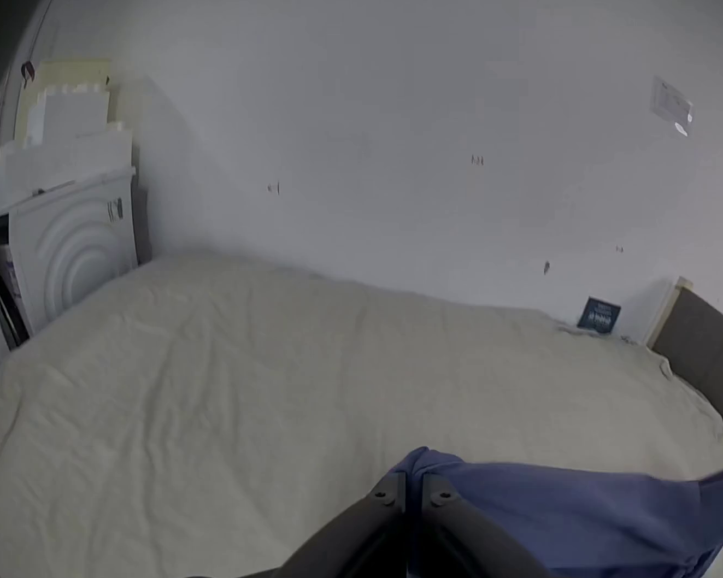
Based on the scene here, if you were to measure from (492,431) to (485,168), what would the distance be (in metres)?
0.779

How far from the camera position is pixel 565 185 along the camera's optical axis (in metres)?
0.844

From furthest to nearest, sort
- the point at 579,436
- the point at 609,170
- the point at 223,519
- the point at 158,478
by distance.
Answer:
the point at 609,170
the point at 579,436
the point at 158,478
the point at 223,519

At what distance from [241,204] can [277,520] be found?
102.2 centimetres

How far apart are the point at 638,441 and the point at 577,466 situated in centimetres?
22.4

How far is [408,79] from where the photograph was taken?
2.709 feet

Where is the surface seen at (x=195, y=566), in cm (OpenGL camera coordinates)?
(-21.8, -30.4, -23.1)

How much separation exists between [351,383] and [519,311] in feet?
2.415

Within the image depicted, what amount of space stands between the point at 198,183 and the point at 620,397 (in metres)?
1.537

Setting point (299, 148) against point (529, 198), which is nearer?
point (529, 198)

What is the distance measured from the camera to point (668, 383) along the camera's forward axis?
0.607 m

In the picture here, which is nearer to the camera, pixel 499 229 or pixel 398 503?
pixel 398 503

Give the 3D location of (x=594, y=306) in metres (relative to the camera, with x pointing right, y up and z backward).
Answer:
(0.886, -0.037, -0.962)

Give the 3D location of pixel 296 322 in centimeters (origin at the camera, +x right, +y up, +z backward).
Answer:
(-15.8, -7.6, -74.2)

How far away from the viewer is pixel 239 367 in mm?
563

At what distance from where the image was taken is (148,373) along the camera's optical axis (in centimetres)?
50.9

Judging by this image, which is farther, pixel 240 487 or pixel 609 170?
pixel 609 170

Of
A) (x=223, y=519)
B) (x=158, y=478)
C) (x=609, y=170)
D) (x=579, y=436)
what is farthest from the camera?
(x=609, y=170)

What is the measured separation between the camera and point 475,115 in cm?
83.0

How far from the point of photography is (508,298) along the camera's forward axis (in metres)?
1.021

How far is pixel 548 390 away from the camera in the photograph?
585 millimetres

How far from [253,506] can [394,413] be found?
10.96 inches

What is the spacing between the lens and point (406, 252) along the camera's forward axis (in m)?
1.034
